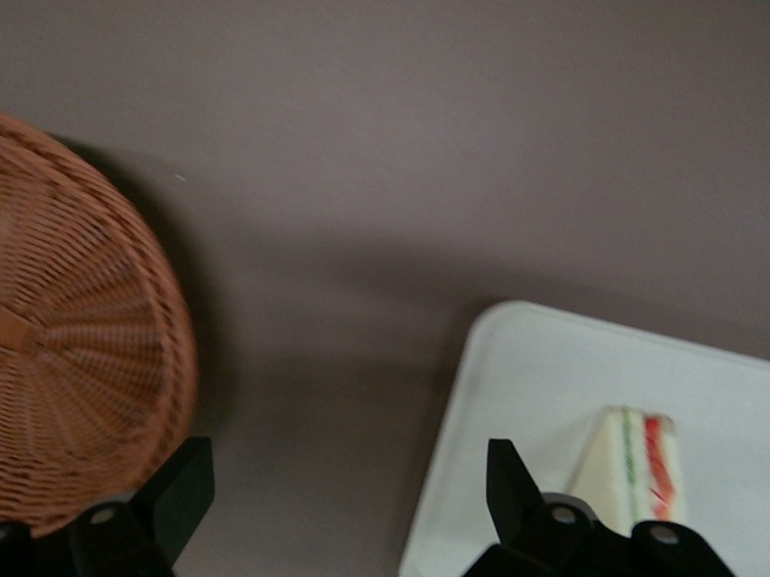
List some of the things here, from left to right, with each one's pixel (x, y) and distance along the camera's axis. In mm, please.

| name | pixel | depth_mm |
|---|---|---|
| brown wicker basket | [98, 373] | 336 |
| white tray | [537, 378] | 341 |

